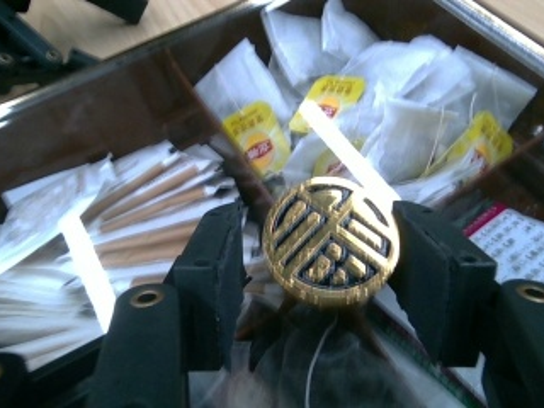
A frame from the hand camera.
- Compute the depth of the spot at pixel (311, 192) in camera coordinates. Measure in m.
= 0.090
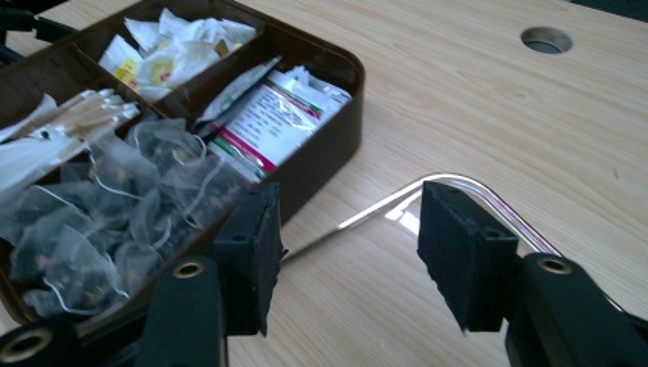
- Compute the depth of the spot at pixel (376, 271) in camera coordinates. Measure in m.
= 0.221
